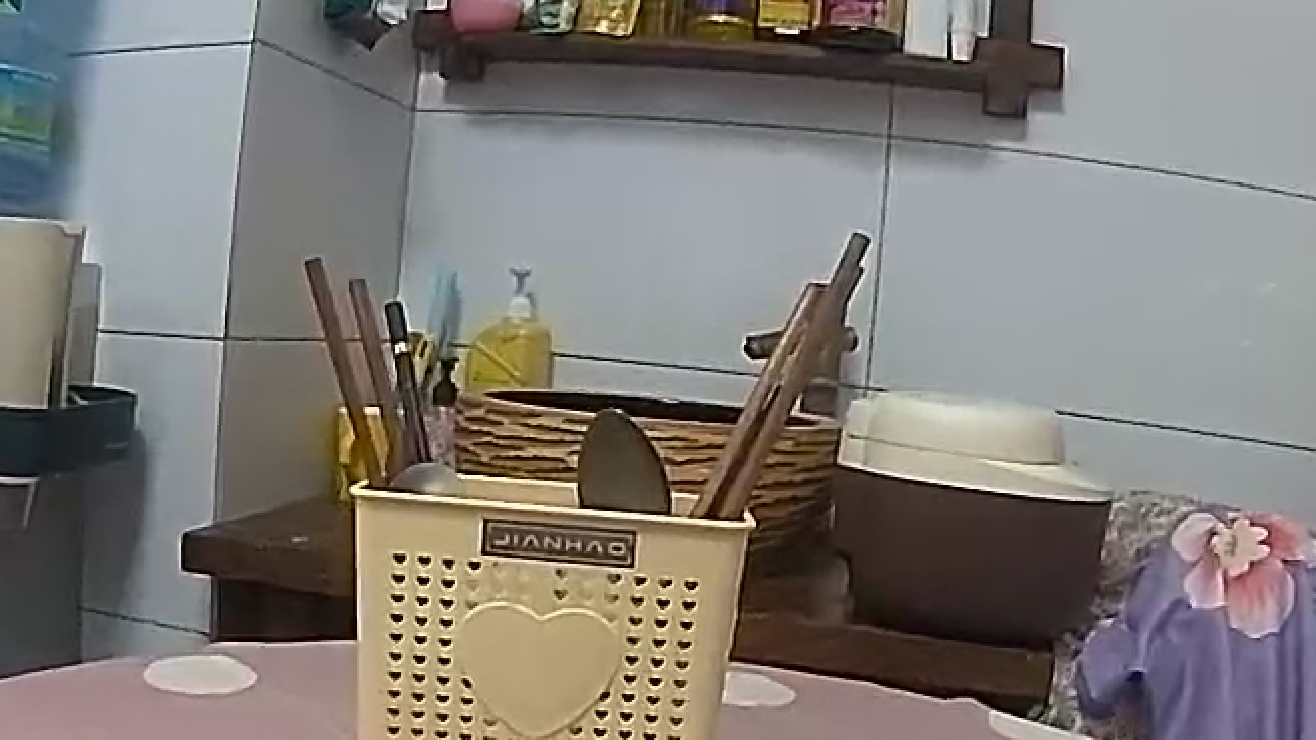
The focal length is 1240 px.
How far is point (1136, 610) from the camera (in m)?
0.940
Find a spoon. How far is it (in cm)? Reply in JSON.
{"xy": [620, 472], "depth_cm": 47.2}
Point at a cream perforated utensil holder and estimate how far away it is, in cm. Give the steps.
Position in the image: (544, 652)
Endpoints: (357, 675), (716, 717)
Span in the image = √((716 - 357)² + (717 - 675)²) = 361 px
Actual span ≈ 12.9 cm
Distance from the camera = focal length · actual span / span in the image = 1240 · 12.9 / 361 = 44.3 cm
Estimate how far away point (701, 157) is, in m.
1.411
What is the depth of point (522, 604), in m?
0.427
